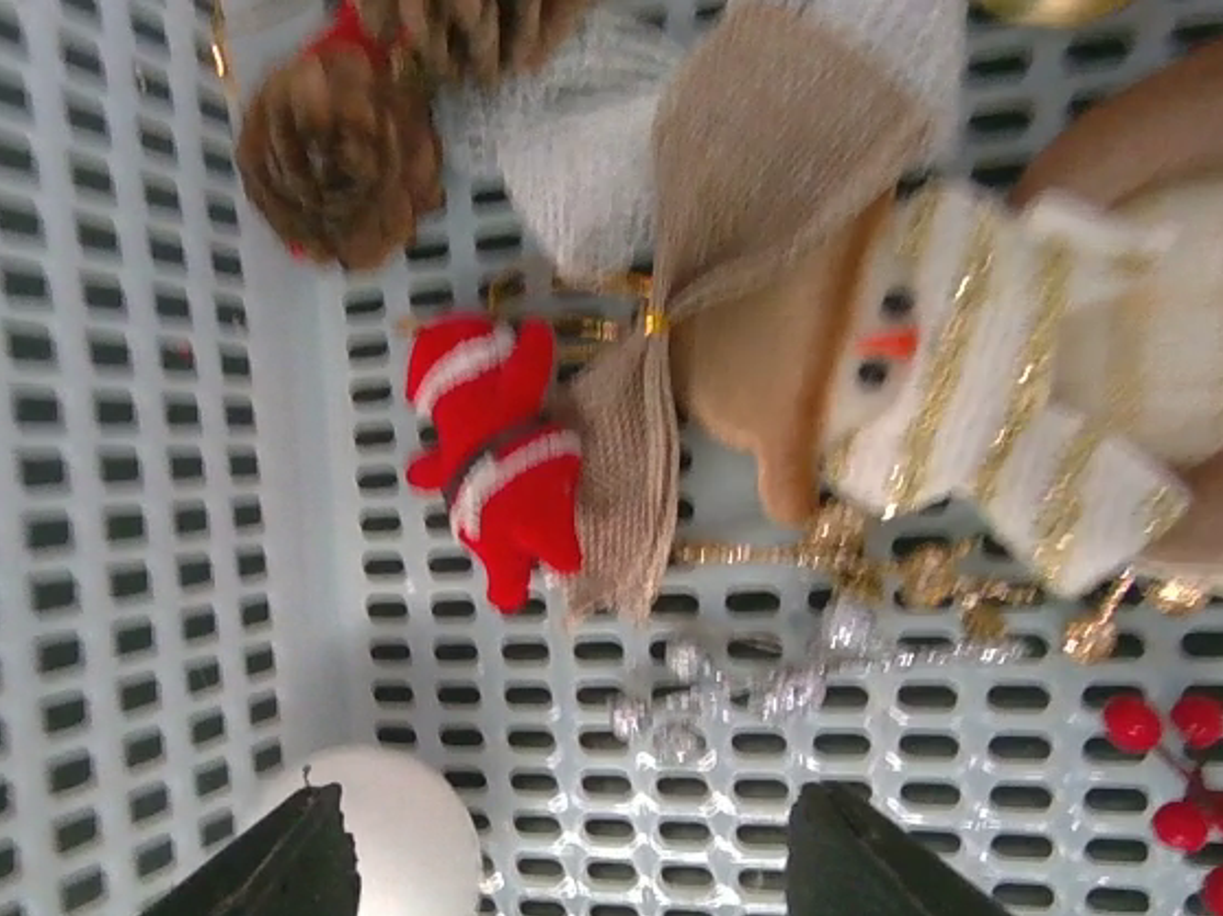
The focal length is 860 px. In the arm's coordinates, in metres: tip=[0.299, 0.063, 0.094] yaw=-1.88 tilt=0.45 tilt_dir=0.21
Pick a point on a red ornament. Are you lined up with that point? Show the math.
Red ornament: pixel (1134, 724)
Spot straight below the gripper: (663, 671)
Offset right in the image ≈ 0.079 m
Offset up in the image ≈ -0.003 m
Image right, in the arm's axes = (cos(yaw), sin(yaw)) = (cos(-1.88), sin(-1.88)) = (-0.304, -0.953)
Image up, in the arm's axes = (-sin(yaw), cos(yaw)) = (0.953, -0.304)
Move = offset right × image right + offset up × image up = 0.079 × (-0.304, -0.953) + (-0.003) × (0.953, -0.304) = (-0.027, -0.074) m
Target = tip + move = (0.299, 0.063) + (-0.027, -0.074) = (0.272, -0.011) m
Distance to move = √((-0.027)² + (-0.074)²) = 0.079 m
Lined up (within 0.02 m)? 0.079 ≥ 0.02, so no
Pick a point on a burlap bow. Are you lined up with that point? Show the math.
Burlap bow: pixel (787, 132)
Spot straight below the gripper: (663, 671)
Offset right in the image ≈ 0.023 m
Offset up in the image ≈ 0.092 m
Image right, in the arm's axes = (cos(yaw), sin(yaw)) = (cos(-1.88), sin(-1.88)) = (-0.304, -0.953)
Image up, in the arm's axes = (-sin(yaw), cos(yaw)) = (0.953, -0.304)
Move = offset right × image right + offset up × image up = 0.023 × (-0.304, -0.953) + 0.092 × (0.953, -0.304) = (0.081, -0.050) m
Target = tip + move = (0.299, 0.063) + (0.081, -0.050) = (0.380, 0.013) m
Distance to move = √(0.081² + (-0.050)²) = 0.095 m
Lined up (within 0.02 m)? 0.095 ≥ 0.02, so no
